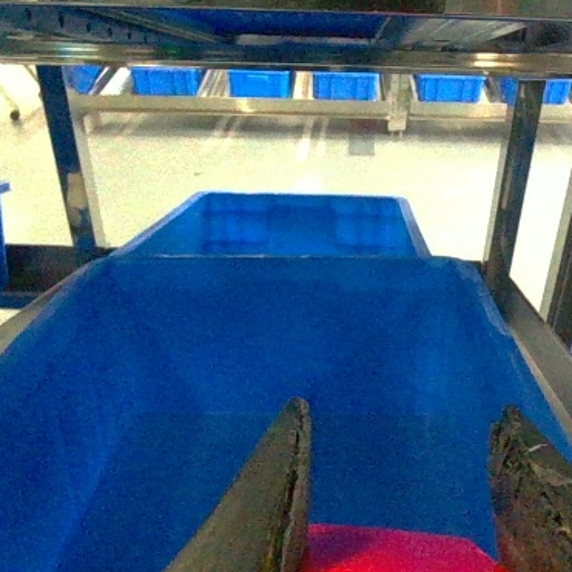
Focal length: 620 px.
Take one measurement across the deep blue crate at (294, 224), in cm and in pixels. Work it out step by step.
Physical size ≈ 33.7 cm
Endpoints: (159, 223), (417, 226)
Apparent size = sqrt((417 - 159)^2 + (226 - 223)^2) = 258 px
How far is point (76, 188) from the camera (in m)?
0.924
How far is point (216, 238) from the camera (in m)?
1.000
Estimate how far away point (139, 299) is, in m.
0.555
